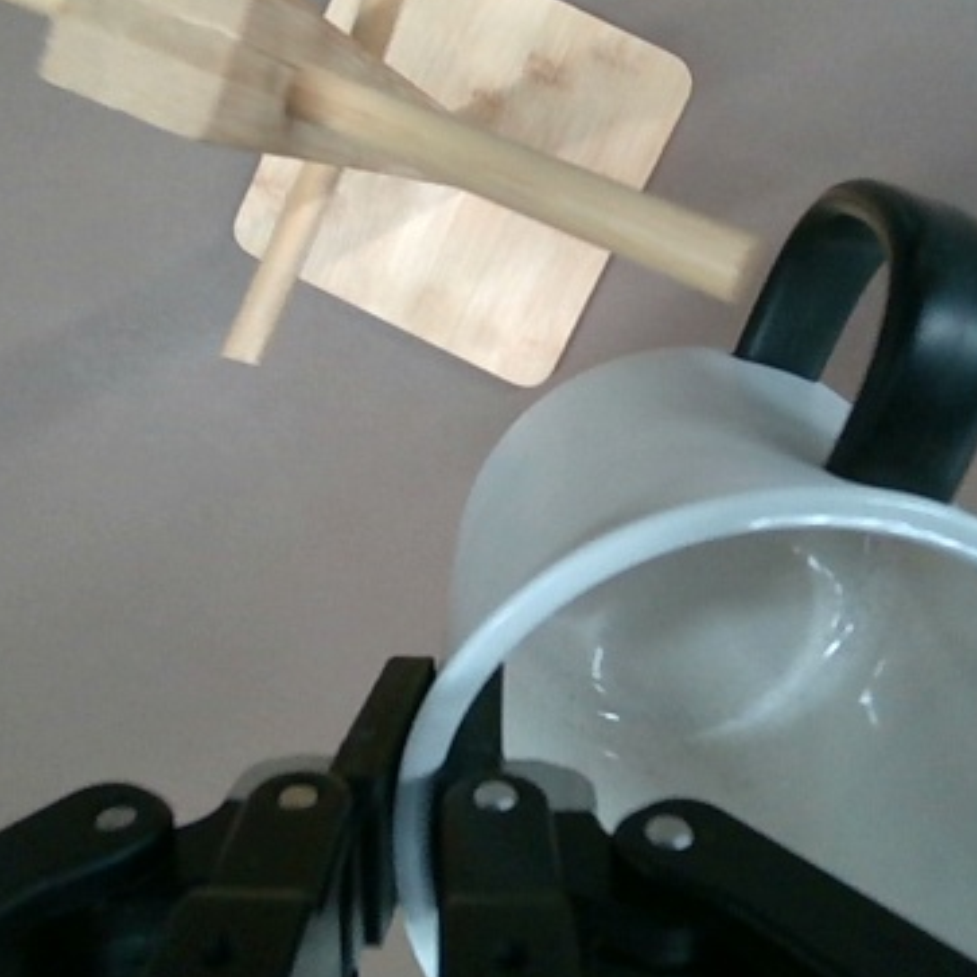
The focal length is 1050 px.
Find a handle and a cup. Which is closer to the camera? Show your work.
Handle: at (935, 375), depth ≈ 11.4 cm
Cup: at (733, 601), depth ≈ 20.2 cm
Comparison: 11.4 < 20.2
Closer to the camera: handle
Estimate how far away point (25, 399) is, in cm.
50.3
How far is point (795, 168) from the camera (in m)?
0.461
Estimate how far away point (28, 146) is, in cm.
48.6
